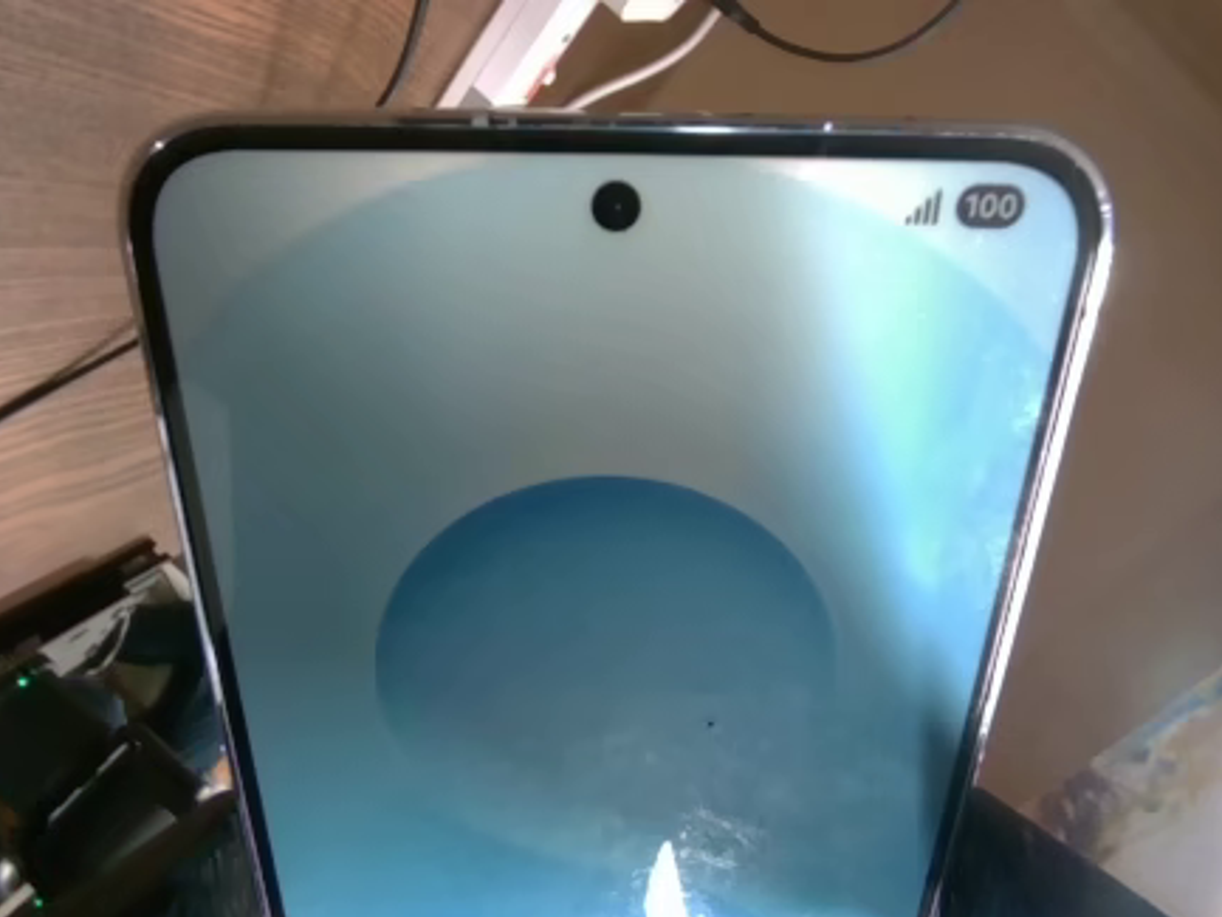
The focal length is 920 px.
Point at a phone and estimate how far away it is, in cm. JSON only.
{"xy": [616, 379], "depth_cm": 7.1}
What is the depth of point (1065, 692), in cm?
92.8
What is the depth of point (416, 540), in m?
0.076
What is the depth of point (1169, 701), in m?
0.917
